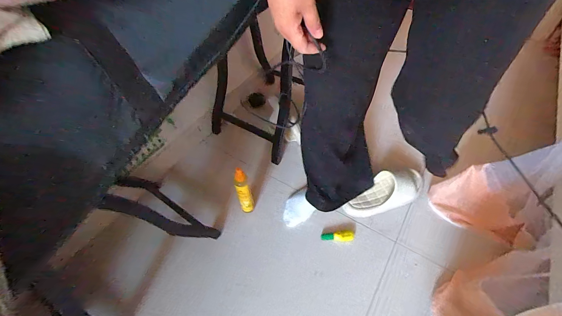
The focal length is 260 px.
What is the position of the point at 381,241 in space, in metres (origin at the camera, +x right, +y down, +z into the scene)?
(0.305, 0.252, 0.799)

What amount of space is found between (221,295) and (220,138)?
1.913 ft

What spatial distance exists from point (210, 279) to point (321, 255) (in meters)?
0.335

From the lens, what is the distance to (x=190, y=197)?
3.306 ft

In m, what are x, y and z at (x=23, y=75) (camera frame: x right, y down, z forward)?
(-0.307, -0.098, 0.315)

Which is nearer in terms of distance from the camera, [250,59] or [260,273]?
[260,273]

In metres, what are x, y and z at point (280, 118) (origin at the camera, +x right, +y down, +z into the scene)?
(-0.003, -0.131, 0.886)

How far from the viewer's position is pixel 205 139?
1.045m

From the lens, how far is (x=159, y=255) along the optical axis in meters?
0.803

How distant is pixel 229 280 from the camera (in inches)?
30.69

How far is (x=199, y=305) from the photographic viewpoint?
75.2 centimetres

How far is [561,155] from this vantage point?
1.864 ft

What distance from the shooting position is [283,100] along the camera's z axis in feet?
2.779

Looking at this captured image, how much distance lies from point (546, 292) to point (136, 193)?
1021 mm

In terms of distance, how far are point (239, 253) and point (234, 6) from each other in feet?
2.178

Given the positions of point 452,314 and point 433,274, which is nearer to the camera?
point 452,314

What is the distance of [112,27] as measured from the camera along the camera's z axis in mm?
344

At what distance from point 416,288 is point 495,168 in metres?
0.402

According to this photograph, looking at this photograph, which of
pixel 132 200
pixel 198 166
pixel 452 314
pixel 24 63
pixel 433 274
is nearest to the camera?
pixel 24 63

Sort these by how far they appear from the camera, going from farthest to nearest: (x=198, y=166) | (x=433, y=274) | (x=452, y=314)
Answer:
(x=198, y=166), (x=433, y=274), (x=452, y=314)

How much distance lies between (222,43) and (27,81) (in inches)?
10.08

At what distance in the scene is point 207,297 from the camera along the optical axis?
2.490ft

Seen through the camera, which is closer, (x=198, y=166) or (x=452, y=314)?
(x=452, y=314)
